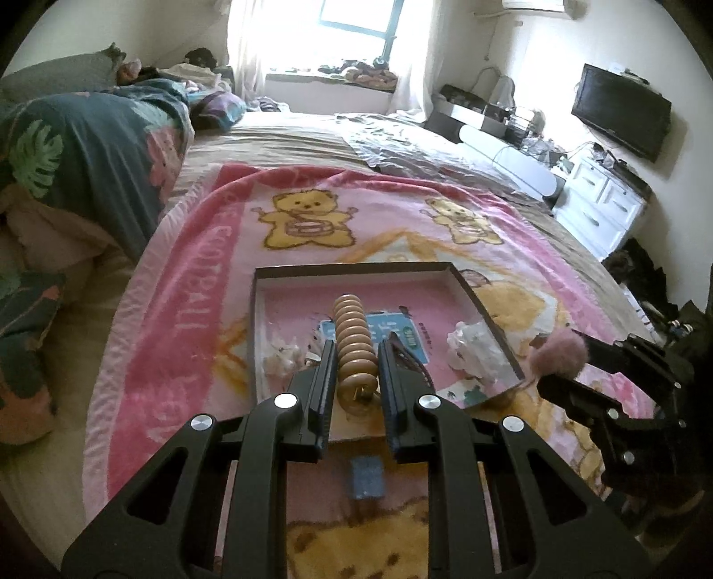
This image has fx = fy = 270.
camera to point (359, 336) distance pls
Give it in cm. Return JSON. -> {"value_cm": 12.2}
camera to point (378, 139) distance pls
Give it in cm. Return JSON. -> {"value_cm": 108.3}
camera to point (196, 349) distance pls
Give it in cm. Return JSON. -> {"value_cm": 27.8}
